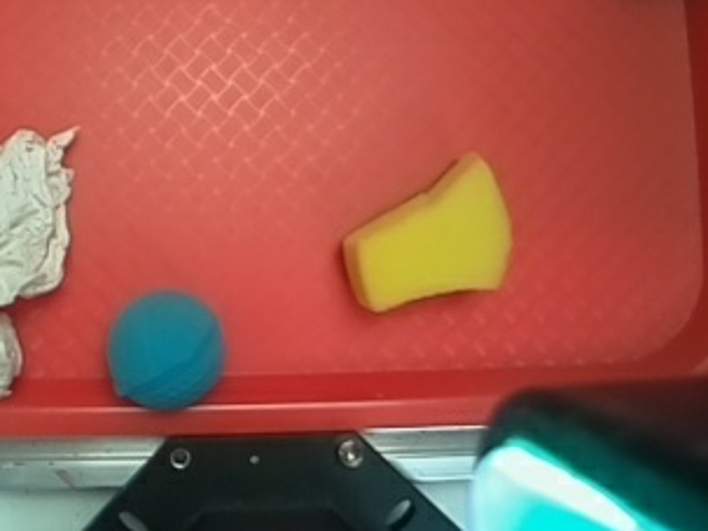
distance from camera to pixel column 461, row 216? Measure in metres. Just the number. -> 0.289
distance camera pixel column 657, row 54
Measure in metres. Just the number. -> 0.322
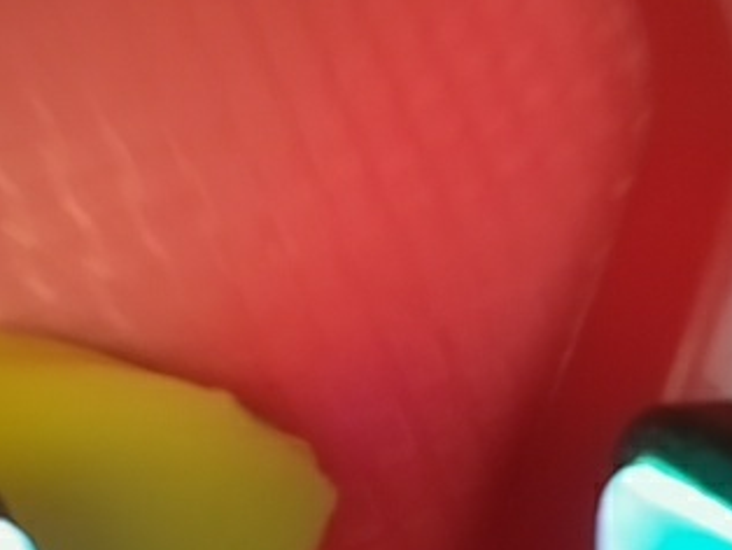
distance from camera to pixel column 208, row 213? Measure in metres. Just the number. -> 0.116
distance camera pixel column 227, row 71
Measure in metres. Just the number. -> 0.118
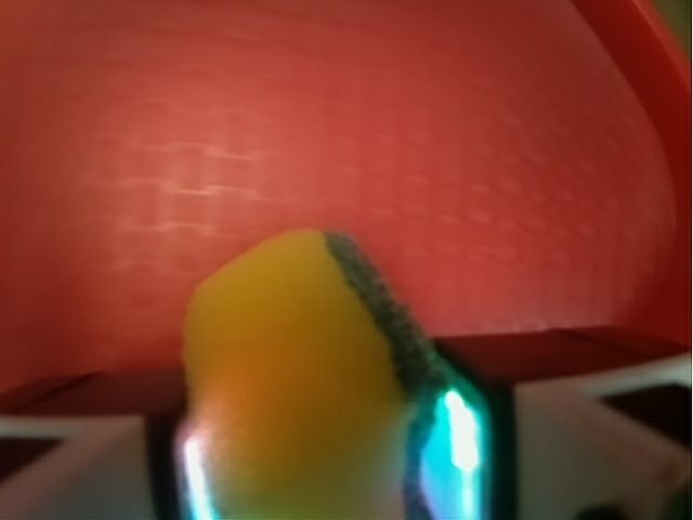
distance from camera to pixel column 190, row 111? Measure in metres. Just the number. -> 0.076
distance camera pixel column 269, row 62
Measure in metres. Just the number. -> 0.079
